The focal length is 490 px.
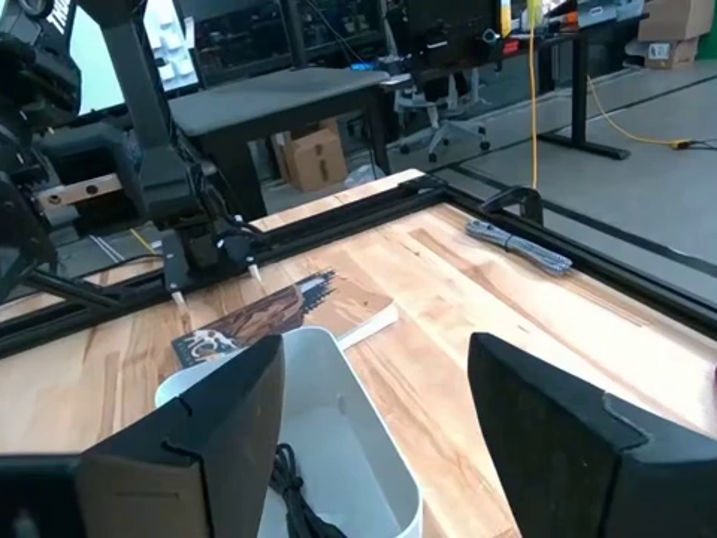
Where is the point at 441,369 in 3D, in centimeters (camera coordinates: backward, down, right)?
(-43.9, 9.0, 7.3)

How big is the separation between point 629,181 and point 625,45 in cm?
271.8

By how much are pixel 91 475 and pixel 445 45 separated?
2.47 meters

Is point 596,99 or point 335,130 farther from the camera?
point 596,99

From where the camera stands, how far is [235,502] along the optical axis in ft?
0.23

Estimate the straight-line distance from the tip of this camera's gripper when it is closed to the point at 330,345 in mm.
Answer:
275

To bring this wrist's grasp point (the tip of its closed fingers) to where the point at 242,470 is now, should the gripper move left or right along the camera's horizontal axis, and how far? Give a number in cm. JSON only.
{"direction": "left", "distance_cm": 2.4}

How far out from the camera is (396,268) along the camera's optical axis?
610 millimetres

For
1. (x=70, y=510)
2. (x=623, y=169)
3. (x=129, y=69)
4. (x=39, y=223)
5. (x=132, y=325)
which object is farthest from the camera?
(x=623, y=169)

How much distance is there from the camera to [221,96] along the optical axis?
1266 mm

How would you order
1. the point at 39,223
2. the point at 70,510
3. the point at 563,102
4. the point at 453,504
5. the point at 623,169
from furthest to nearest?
the point at 563,102 > the point at 623,169 > the point at 453,504 > the point at 39,223 > the point at 70,510

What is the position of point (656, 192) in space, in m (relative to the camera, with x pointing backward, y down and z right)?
(-2.530, -0.391, 1.510)

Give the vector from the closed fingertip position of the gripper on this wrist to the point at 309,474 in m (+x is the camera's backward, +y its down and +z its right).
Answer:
(-0.249, 0.133, -0.042)

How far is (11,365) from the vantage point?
57.6 cm

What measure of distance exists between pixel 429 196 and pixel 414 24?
5.700ft

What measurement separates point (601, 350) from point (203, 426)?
428 millimetres

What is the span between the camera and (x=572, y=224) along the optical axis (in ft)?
7.86

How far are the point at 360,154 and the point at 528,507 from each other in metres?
3.54

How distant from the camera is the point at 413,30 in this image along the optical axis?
2193 mm

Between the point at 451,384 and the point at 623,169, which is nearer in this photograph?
the point at 451,384

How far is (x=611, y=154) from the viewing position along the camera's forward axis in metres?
3.02

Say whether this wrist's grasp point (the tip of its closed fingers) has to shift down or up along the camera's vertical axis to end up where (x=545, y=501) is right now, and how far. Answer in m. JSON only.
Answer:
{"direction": "down", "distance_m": 0.017}

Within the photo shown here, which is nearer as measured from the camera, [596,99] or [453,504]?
[453,504]

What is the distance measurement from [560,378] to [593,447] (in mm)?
19

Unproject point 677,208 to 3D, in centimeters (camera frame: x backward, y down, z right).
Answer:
(-235.5, -28.6, 150.2)

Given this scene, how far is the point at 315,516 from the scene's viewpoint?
323mm

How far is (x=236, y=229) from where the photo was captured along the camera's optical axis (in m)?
0.70
